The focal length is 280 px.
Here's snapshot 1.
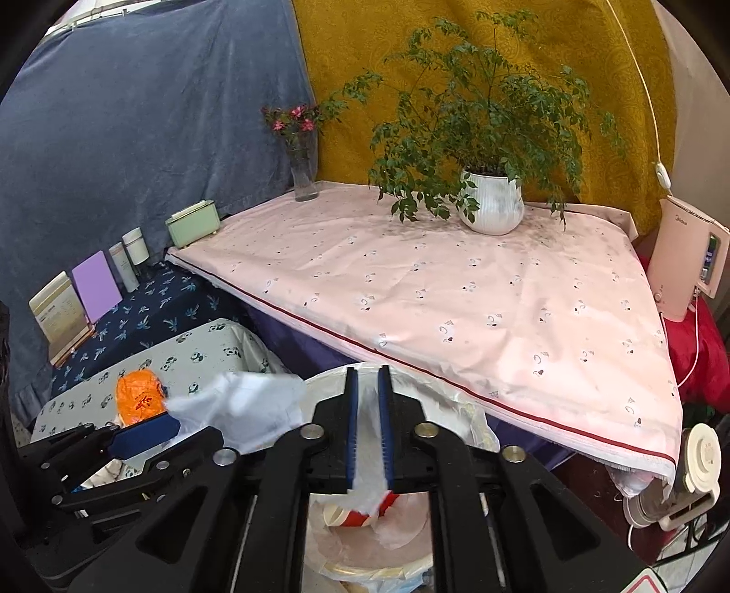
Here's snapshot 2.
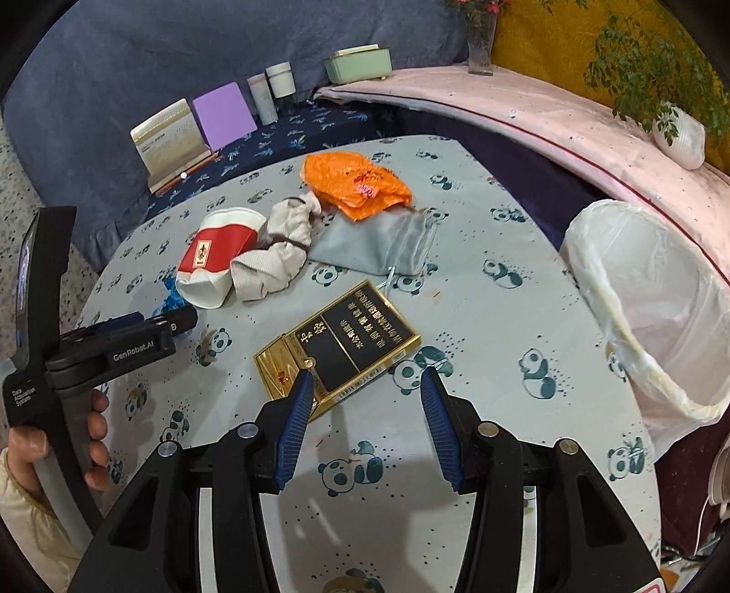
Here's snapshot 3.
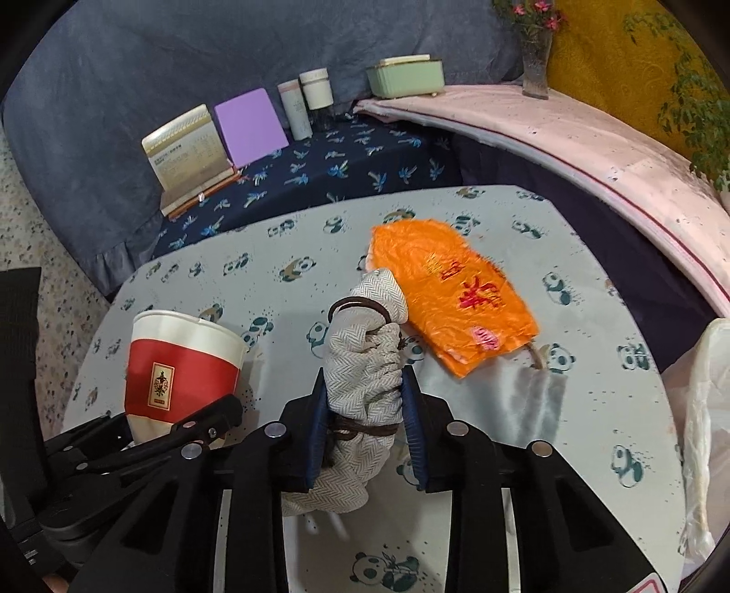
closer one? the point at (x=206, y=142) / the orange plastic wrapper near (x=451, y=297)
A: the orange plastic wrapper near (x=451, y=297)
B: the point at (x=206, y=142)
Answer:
A
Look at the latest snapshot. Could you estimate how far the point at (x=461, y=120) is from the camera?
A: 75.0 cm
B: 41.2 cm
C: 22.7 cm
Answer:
B
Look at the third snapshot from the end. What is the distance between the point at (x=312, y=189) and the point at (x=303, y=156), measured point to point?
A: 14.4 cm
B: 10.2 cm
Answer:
A
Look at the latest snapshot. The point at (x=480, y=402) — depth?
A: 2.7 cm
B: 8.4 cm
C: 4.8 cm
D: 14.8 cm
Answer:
D
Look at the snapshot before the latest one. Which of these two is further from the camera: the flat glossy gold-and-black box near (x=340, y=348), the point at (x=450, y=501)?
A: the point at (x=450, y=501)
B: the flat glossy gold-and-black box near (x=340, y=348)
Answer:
B
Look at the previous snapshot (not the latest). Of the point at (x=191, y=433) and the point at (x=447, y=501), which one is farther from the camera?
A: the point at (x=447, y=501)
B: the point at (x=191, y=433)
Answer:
B
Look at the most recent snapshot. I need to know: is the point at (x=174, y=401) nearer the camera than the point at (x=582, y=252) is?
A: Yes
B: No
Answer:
A
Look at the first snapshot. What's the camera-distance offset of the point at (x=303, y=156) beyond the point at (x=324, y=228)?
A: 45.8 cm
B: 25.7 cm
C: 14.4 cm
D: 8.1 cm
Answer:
B
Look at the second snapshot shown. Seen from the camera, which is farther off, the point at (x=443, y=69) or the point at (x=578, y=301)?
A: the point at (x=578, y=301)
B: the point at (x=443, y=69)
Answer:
B
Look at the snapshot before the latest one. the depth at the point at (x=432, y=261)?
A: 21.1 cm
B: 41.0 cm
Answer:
A
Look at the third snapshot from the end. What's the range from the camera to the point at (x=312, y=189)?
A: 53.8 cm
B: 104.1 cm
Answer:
B
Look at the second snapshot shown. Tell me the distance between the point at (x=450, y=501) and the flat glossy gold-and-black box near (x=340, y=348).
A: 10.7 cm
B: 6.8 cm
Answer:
A
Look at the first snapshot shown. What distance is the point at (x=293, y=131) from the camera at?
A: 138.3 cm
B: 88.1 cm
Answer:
B
